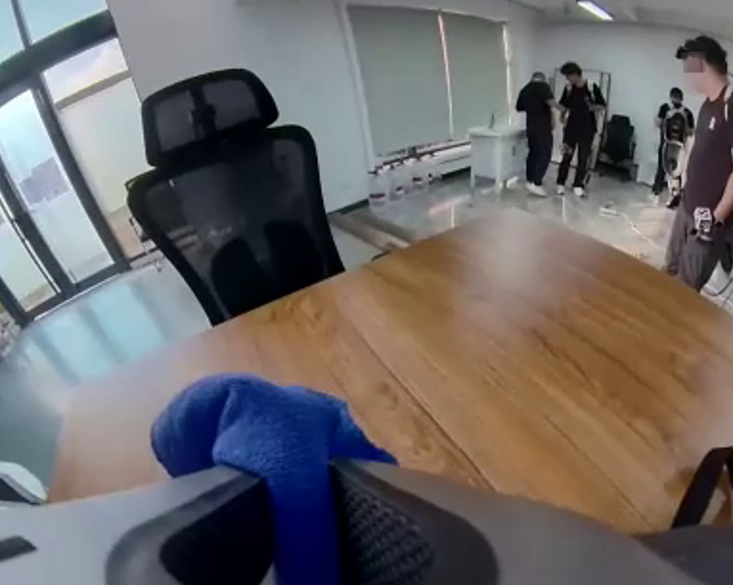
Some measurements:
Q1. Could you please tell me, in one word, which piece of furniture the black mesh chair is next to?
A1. Table

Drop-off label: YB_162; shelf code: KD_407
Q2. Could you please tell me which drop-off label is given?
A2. The drop-off label is YB_162.

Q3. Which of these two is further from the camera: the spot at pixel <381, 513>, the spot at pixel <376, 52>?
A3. The spot at pixel <376, 52>

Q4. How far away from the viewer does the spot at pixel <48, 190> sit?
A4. 1884 millimeters

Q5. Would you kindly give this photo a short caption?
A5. Gripper at work in an office

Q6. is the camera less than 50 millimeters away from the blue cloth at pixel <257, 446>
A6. No

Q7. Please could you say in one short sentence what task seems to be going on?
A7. A gripper seems to be wiping a wooden table with a blue cloth.

